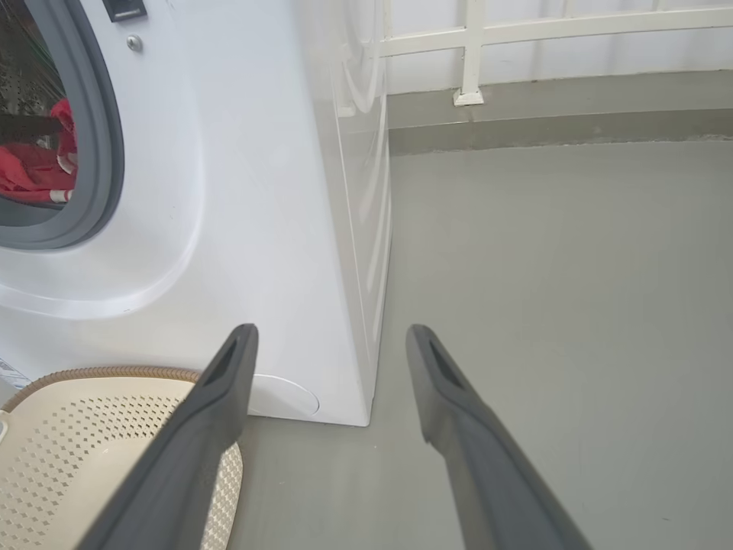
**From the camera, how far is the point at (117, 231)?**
Maybe 27.7 centimetres.

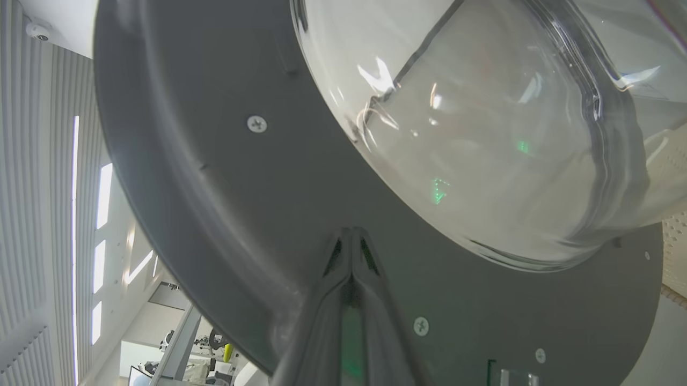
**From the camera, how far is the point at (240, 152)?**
Maybe 10.2 centimetres.

